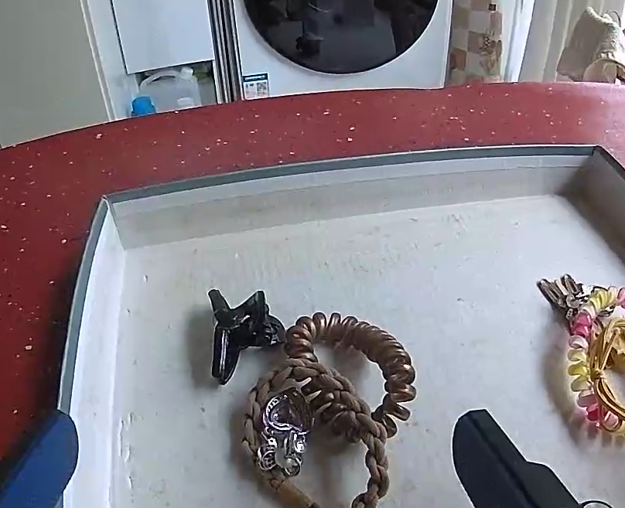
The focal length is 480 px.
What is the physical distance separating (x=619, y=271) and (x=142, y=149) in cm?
31.4

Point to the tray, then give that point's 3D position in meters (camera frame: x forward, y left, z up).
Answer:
[94,369], at (0.166, 0.083, -0.044)

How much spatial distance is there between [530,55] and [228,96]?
817 mm

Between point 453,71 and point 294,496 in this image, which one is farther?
point 453,71

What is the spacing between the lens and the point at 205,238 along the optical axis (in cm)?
24.1

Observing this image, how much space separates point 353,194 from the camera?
9.64 inches

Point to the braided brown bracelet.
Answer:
(338, 447)

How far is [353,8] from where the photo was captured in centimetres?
107.2

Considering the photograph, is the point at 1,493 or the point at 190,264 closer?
the point at 1,493

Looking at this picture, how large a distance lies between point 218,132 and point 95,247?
0.538ft

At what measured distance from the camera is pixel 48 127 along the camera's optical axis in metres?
0.826

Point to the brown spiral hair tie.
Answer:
(377, 346)

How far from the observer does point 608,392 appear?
0.154 m

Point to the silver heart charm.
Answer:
(285,421)

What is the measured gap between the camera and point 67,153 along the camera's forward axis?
32.2 centimetres

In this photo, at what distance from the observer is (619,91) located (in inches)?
16.30

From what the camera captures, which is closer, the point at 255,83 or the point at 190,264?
the point at 190,264

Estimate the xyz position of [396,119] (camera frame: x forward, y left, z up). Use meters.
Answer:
(0.341, -0.063, 0.100)

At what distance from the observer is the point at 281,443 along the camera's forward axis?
15.3 cm

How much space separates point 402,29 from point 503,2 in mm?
414

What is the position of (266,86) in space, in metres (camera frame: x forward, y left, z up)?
(1.181, 0.112, 0.433)
